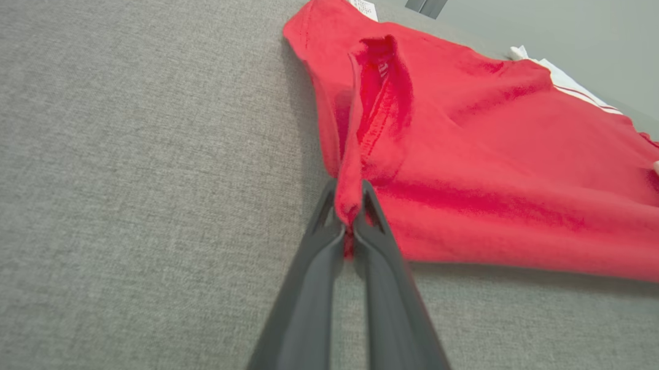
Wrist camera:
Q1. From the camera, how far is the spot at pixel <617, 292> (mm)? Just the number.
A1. 178

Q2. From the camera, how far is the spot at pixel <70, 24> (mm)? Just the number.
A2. 159

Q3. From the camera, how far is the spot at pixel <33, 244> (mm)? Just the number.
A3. 107

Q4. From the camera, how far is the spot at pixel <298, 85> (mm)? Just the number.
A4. 184

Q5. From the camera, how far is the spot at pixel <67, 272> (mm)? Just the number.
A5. 107

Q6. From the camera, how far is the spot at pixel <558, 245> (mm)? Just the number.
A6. 162

